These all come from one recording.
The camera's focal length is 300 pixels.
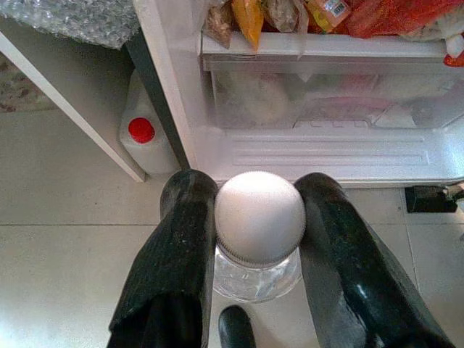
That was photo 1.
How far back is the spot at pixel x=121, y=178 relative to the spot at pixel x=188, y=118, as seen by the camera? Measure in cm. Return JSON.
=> {"answer_cm": 36.0}
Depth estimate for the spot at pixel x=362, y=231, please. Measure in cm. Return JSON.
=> {"answer_cm": 6.7}
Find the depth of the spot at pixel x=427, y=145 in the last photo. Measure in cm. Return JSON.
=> {"answer_cm": 72.8}
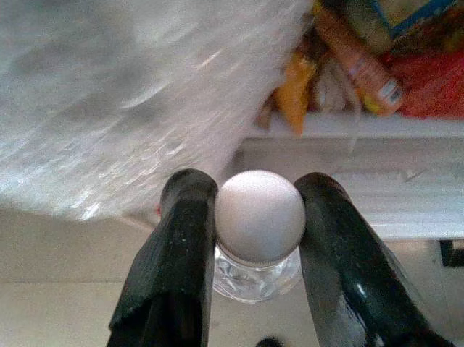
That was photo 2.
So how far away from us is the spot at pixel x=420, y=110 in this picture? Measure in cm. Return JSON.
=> {"answer_cm": 41.1}
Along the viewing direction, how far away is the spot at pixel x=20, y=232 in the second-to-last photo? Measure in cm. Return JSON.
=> {"answer_cm": 74.4}
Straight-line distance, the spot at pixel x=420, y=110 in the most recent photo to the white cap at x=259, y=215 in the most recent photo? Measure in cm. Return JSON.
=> {"answer_cm": 42.3}
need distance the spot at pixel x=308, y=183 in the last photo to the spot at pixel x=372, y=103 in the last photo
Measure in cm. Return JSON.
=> {"answer_cm": 38.5}
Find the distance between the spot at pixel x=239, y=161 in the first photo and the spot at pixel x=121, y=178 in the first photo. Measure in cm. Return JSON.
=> {"answer_cm": 31.5}
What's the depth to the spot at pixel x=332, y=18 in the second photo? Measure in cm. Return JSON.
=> {"answer_cm": 34.5}
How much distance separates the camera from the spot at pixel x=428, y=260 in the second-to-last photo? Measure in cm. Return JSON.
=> {"answer_cm": 73.0}
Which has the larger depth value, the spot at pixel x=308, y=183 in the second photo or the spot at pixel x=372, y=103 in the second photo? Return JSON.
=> {"answer": "spot at pixel x=372, y=103 in the second photo"}
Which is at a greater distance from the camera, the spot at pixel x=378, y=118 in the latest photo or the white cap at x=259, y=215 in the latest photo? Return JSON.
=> {"answer": "spot at pixel x=378, y=118 in the latest photo"}
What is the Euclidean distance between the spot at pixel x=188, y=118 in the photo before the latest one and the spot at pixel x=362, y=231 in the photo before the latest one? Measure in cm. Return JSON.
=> {"answer_cm": 37.2}
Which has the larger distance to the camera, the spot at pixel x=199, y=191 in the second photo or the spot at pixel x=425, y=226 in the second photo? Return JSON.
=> {"answer": "spot at pixel x=425, y=226 in the second photo"}
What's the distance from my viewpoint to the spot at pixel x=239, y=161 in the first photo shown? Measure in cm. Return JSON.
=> {"answer_cm": 73.3}
